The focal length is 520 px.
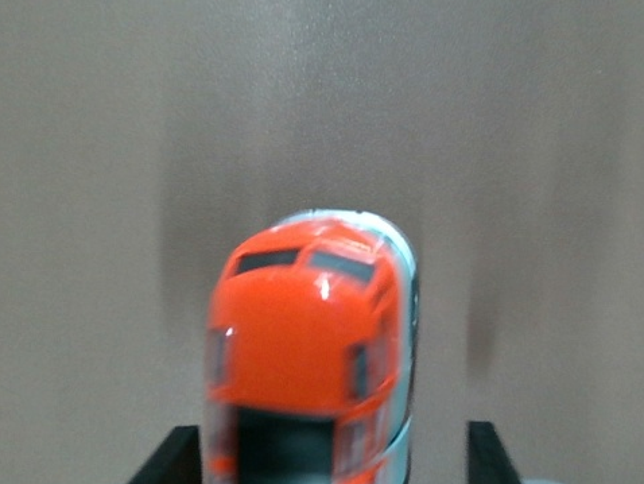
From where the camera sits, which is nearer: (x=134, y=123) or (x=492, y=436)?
(x=492, y=436)

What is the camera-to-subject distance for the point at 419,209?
16.6 centimetres

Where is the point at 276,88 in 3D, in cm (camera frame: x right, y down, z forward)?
(-1.4, -4.8, 16.6)

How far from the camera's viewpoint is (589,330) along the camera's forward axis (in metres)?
0.17

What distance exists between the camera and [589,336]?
0.17m

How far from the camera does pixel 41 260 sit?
0.589ft

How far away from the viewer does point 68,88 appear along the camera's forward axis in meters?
0.17

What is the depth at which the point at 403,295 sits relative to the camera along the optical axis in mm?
139

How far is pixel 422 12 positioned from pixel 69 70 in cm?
11.2

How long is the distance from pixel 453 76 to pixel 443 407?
0.356ft

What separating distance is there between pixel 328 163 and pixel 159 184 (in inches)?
2.15

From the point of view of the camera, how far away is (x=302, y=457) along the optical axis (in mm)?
123

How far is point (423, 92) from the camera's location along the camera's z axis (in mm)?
162

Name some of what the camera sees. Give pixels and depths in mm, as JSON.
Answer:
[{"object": "bus", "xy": [305, 372], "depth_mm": 121}]

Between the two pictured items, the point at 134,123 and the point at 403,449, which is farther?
the point at 134,123

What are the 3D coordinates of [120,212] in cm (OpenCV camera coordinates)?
(-6.5, -1.0, 17.5)

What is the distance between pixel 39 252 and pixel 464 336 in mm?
142

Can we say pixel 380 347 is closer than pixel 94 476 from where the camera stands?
Yes
